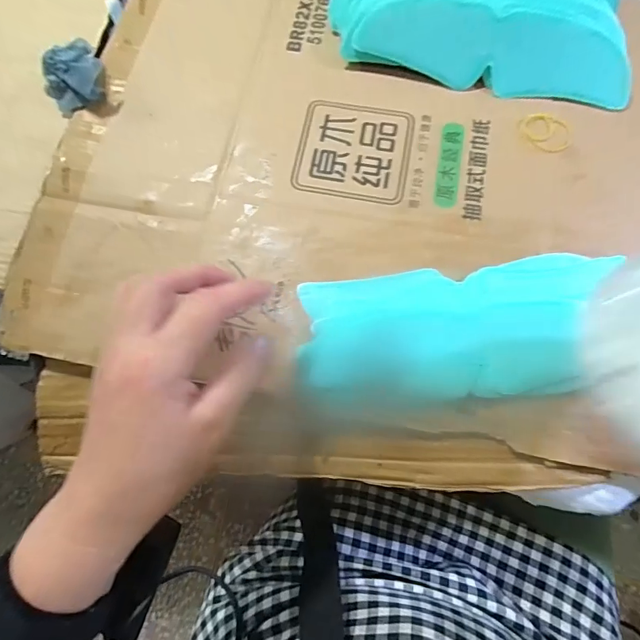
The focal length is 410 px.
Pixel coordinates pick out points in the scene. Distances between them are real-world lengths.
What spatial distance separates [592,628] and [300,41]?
57.1cm

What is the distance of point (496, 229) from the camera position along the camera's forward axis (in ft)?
1.037

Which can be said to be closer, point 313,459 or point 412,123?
point 313,459

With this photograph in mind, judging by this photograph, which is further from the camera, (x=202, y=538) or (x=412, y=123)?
(x=202, y=538)

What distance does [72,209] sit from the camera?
32.8 centimetres

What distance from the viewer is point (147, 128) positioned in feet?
1.118

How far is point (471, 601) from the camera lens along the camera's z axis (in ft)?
1.133

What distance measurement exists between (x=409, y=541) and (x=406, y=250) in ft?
0.934

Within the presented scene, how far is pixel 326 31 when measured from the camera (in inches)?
14.59

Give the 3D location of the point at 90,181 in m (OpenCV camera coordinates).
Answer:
(-0.185, -0.111, 0.334)

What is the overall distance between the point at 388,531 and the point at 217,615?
0.564 feet

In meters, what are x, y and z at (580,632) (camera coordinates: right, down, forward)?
(0.223, 0.268, 0.356)

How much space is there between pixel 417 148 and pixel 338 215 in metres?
0.088

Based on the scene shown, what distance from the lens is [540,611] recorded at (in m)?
0.368

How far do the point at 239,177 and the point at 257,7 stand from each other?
175mm

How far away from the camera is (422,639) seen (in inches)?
11.49

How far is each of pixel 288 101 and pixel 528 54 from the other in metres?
0.197

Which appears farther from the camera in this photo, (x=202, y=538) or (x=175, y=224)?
(x=202, y=538)

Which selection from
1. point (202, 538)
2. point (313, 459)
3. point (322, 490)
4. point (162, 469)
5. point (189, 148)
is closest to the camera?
point (162, 469)

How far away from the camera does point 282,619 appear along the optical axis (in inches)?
13.13

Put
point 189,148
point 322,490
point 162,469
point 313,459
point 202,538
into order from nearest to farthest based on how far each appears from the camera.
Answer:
1. point 162,469
2. point 313,459
3. point 189,148
4. point 322,490
5. point 202,538

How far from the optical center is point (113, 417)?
20.0 centimetres

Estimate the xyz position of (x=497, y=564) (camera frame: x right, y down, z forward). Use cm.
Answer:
(16.9, 23.2, 39.3)
